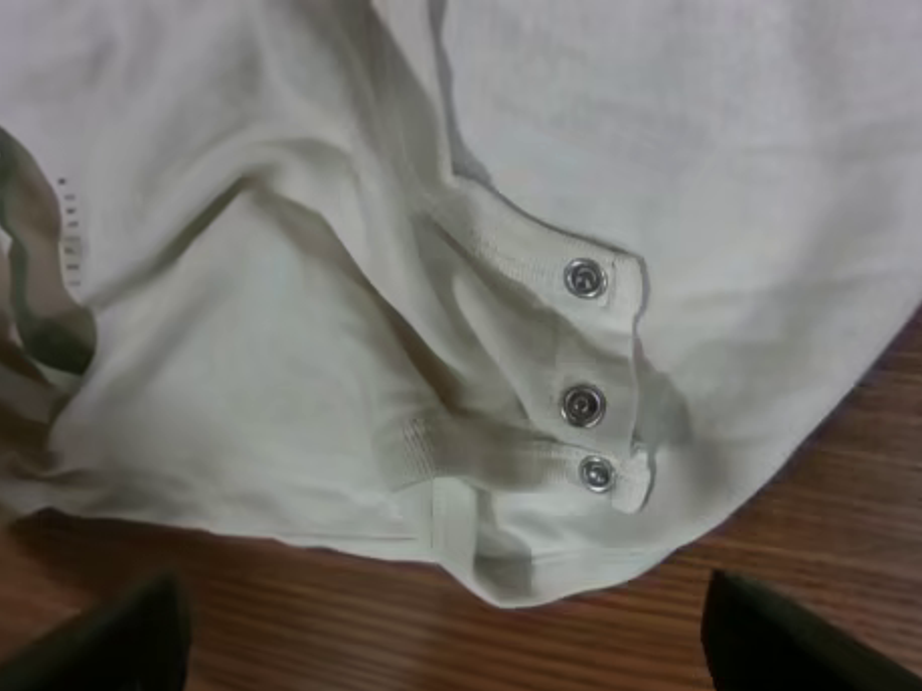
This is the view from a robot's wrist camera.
What distance is the white garment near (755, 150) from the camera at? -> 4.9 in.
Give the two-axis move, ignoring depth, that centers the gripper on the white garment. -> Right by 2.2 in, then up by 2.2 in.
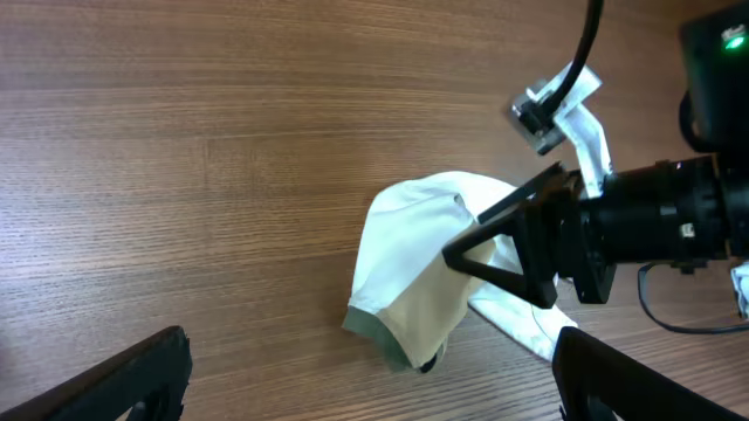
What distance is the white garment near (410, 290) from the camera at? -> 11.9 in.
